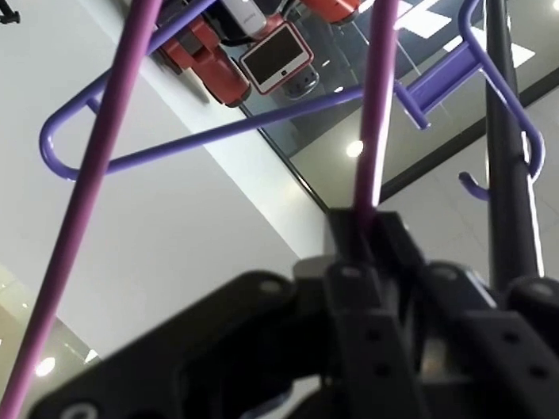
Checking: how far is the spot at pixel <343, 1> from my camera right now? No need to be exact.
230cm

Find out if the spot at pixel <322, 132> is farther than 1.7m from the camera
yes

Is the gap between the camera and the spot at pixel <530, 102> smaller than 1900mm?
no

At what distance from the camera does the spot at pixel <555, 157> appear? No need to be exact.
258cm

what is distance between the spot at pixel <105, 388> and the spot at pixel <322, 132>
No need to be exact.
369cm

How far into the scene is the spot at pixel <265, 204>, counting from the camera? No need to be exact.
253cm

